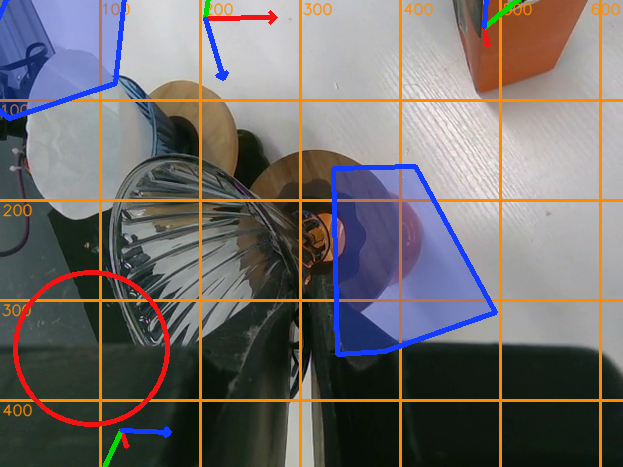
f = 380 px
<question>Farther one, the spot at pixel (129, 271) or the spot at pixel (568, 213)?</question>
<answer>the spot at pixel (568, 213)</answer>
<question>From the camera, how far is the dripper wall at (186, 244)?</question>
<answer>approximately 0.192 meters</answer>
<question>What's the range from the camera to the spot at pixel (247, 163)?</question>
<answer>approximately 0.387 meters</answer>
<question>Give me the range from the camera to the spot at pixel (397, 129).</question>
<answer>approximately 0.336 meters</answer>
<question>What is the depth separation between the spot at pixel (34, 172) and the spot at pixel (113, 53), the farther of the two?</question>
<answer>approximately 0.237 meters</answer>
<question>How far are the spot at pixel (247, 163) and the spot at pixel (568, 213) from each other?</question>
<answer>approximately 0.281 meters</answer>
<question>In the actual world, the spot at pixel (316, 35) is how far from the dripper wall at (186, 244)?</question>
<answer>approximately 0.274 meters</answer>
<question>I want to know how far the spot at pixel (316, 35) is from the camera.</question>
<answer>approximately 0.369 meters</answer>
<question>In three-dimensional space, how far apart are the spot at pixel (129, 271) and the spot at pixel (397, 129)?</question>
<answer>approximately 0.250 meters</answer>
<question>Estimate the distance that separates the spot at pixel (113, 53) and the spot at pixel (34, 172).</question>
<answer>approximately 0.314 meters</answer>
